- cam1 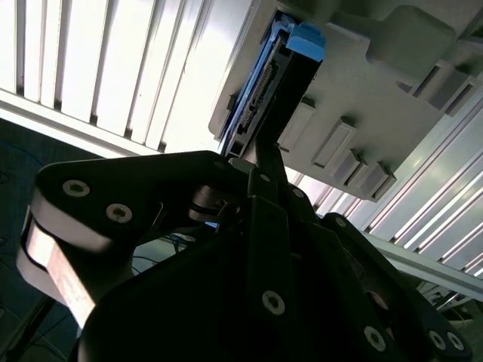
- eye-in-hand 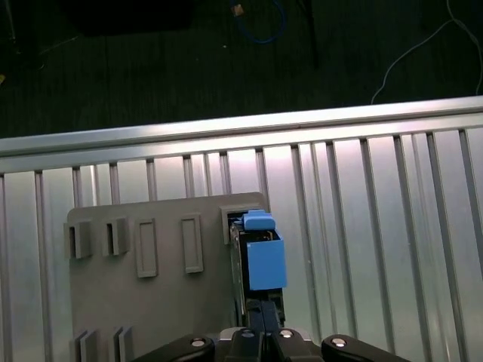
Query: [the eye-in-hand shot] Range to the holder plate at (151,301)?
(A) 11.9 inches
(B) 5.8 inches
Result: A
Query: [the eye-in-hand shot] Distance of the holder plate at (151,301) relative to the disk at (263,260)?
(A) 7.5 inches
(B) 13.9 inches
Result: A
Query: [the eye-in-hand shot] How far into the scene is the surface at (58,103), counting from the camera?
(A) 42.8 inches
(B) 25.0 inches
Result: A
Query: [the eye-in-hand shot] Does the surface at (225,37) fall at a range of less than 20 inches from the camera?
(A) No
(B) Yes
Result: A
